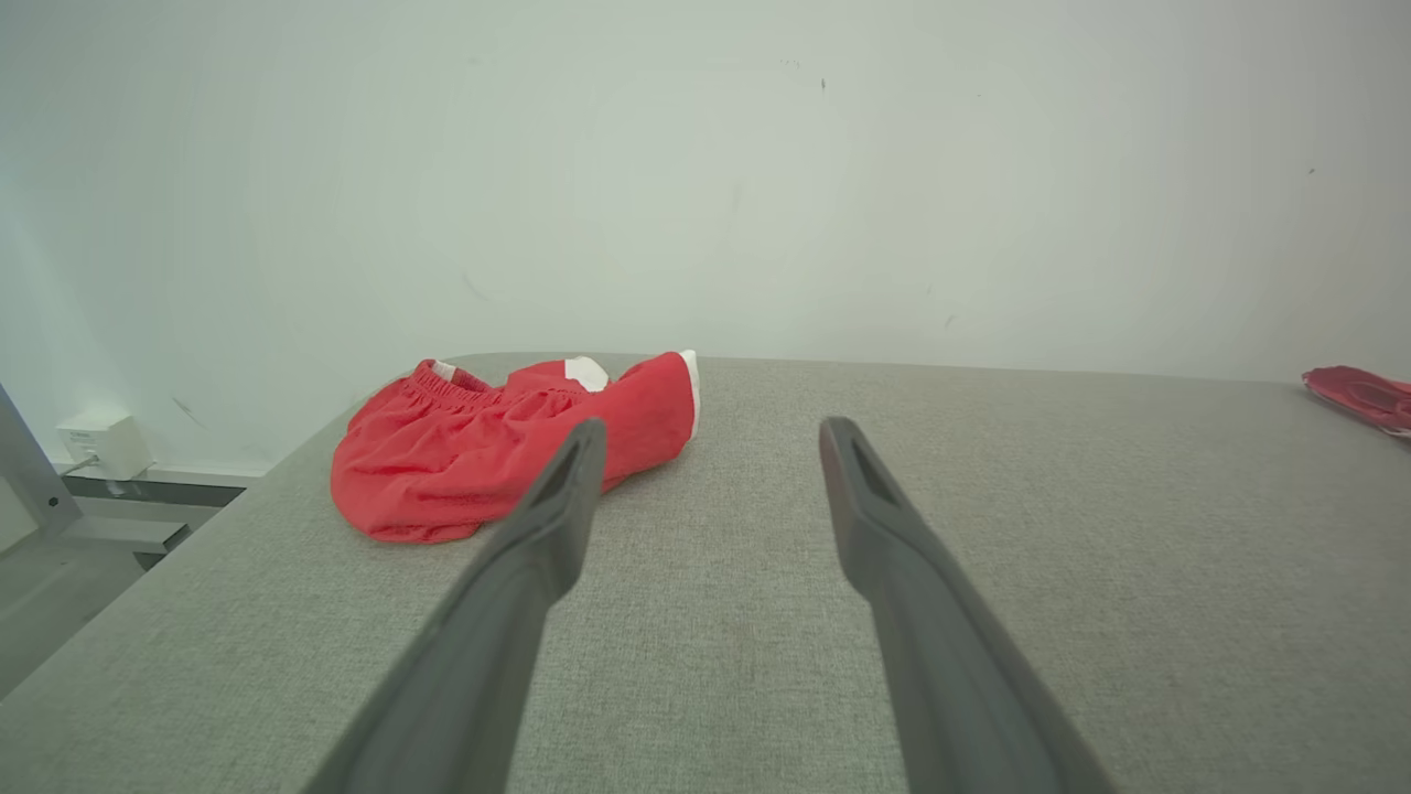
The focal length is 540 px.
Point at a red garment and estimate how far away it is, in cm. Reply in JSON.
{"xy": [453, 439], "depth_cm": 32.0}
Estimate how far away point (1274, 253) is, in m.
0.604
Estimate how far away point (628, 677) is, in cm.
21.8
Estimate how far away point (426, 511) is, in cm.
26.8
